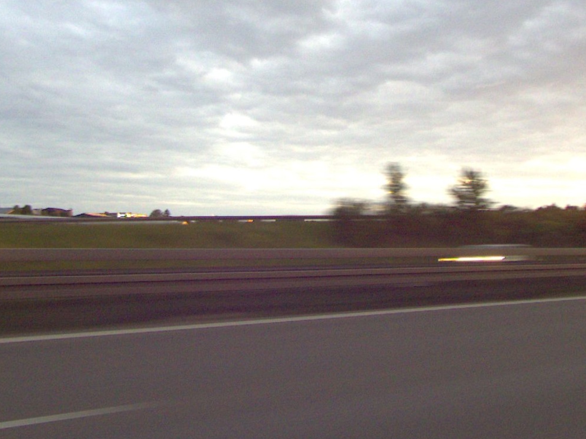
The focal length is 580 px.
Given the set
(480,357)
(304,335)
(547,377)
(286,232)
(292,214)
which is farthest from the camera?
(292,214)

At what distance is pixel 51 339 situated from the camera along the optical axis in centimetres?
760

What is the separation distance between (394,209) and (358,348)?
149ft

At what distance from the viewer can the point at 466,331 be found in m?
9.06

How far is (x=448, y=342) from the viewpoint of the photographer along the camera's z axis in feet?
26.4

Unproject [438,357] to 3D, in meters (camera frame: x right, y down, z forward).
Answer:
(1.72, 1.58, 7.01)

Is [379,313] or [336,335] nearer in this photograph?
[336,335]

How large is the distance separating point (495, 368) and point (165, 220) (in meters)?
39.4

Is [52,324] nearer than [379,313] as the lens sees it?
Yes

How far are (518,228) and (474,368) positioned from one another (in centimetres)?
5623

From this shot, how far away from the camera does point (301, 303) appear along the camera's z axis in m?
11.8

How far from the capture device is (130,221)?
1654 inches

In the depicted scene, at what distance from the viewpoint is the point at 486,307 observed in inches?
474

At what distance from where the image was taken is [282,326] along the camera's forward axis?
910 cm

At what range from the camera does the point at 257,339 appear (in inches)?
312

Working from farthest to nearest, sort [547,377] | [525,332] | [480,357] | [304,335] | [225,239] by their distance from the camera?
[225,239], [525,332], [304,335], [480,357], [547,377]

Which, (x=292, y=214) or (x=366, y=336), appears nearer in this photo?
(x=366, y=336)

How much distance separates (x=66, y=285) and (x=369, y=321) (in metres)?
4.91

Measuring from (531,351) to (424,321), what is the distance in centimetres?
260

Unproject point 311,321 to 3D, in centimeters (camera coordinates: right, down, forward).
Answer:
(29, 162, 958)

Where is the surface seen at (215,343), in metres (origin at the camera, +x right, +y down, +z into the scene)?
(-1.04, 1.59, 7.70)

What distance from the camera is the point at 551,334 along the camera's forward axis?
28.9 feet

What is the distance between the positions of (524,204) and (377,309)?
6053cm
